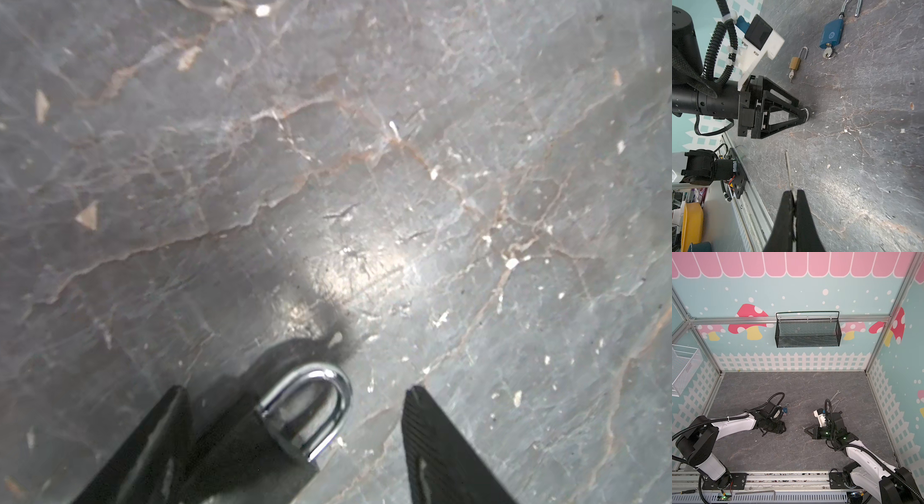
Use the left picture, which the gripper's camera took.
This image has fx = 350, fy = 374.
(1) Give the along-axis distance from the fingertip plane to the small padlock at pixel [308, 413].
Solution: 0.011 meters
